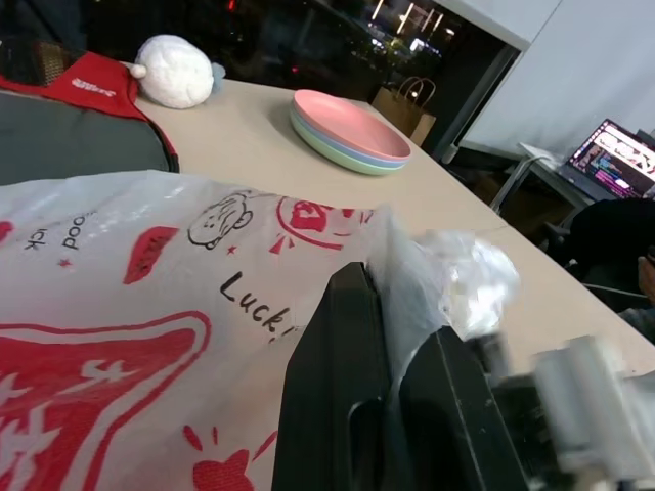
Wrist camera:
pixel (238, 266) depth value ... 150 millimetres
camera range to pixel (332, 310) ... 70 millimetres
nearer of pixel (184, 62) and pixel (229, 236) ... Pixel (229, 236)
camera depth of pixel (166, 183) ... 200 millimetres
